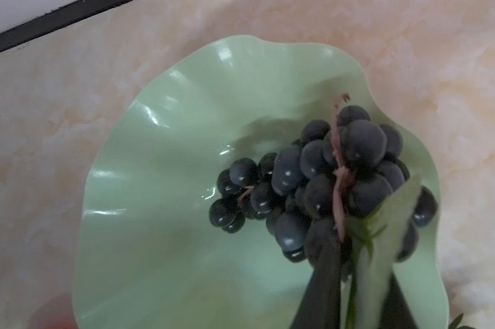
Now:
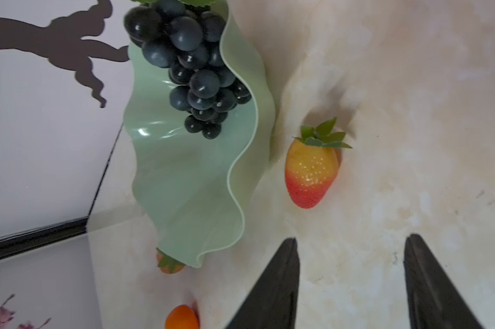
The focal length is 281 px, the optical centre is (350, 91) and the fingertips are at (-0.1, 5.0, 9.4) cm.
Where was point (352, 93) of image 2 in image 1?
[480, 288]
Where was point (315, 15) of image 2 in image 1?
[459, 178]
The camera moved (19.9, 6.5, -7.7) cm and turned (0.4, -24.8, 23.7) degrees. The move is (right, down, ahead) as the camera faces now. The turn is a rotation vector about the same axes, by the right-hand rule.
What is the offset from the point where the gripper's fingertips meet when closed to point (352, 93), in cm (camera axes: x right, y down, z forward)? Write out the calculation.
In image 1: (480, 288)
Lens distortion: small
Corrected for the turn = (480, 288) rotated by (-0.4, 24.8, -23.7) degrees = (806, 255)
Parallax in x = 806 − 352 = 454 px
Pixels from centre = 806 − 350 = 456 px
Depth = (focal length × move right − pixels from centre × move ahead) ÷ parallax = (281 × 19.9 − 456 × (-7.7)) ÷ 454 = (5591.9 − (-3511.2)) ÷ 454 = 9103.1 ÷ 454 = 20.1 cm
Right of the camera = (x − centre x) × depth ÷ focal length = (352 − 350) × 20.1 ÷ 281 = 0.1 cm
Down from the camera = (y − centre y) × depth ÷ focal length = (93 − 91) × 20.1 ÷ 281 = 0.1 cm
From the fingertips = (right, down, depth) − fingertips = (0.1, 0.1, 20.1) − (-0.1, 5.0, 9.4) = (0.2, -4.9, 10.7) cm
Is that point where the fingertips would close? no
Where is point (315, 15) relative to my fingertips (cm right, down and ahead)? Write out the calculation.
In image 1: (459, 178)
Lens distortion: small
Corrected for the turn = (459, 178) rotated by (-0.4, 24.8, -23.7) degrees = (680, 111)
Parallax in x = 680 − 315 = 365 px
Pixels from centre = 680 − 350 = 330 px
Depth = (focal length × move right − pixels from centre × move ahead) ÷ parallax = (281 × 19.9 − 330 × (-7.7)) ÷ 365 = (5591.9 − (-2541)) ÷ 365 = 8132.9 ÷ 365 = 22.3 cm
Right of the camera ≈ -2.8 cm
Down from the camera ≈ -5.7 cm
From the fingertips = (right, down, depth) − fingertips = (-2.8, -5.7, 22.3) − (-0.1, 5.0, 9.4) = (-2.7, -10.7, 12.9) cm
Is that point where the fingertips would close? no
